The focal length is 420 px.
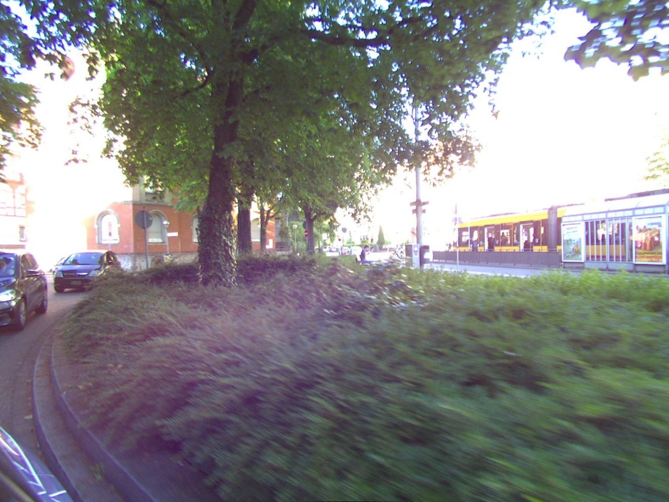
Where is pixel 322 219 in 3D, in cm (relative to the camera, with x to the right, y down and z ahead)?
(-83, -223, 3038)

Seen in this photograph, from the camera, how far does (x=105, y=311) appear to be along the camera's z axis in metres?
5.62

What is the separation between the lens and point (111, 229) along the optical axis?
31.2 m

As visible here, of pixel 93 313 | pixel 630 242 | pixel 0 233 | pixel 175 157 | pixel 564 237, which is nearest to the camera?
pixel 93 313

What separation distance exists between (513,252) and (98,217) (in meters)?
31.5

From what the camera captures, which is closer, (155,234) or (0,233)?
(155,234)

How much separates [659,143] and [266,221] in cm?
3480

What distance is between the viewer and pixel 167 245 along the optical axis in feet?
108

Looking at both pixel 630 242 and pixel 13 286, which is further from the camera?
pixel 630 242

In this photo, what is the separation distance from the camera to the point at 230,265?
9056mm

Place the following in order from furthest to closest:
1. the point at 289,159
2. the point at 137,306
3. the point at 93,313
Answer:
the point at 289,159, the point at 93,313, the point at 137,306

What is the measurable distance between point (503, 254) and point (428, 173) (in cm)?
1617

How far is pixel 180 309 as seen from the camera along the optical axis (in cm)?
581

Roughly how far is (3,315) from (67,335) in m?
2.92

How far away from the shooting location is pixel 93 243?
1344 inches

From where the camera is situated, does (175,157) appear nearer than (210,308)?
No

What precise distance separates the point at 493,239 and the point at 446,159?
915 inches

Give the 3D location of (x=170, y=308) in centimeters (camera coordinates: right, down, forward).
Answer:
(-215, 74, 562)

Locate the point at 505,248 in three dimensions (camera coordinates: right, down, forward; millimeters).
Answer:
(11804, -168, 28142)

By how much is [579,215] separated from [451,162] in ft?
40.1

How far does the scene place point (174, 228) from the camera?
36911mm

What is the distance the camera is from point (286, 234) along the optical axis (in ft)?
165

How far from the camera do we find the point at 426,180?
10.9 m
